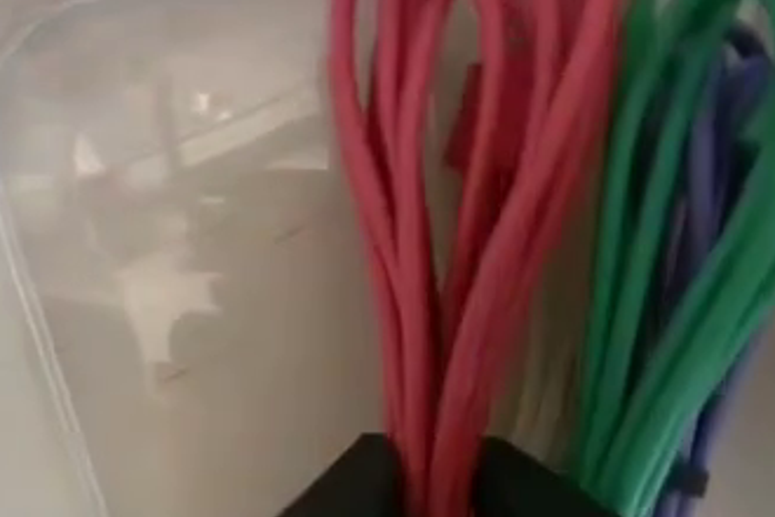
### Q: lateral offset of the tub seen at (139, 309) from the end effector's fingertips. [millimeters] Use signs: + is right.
-42

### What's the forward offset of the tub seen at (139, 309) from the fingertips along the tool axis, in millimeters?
9

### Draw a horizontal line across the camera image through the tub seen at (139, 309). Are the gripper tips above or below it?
below

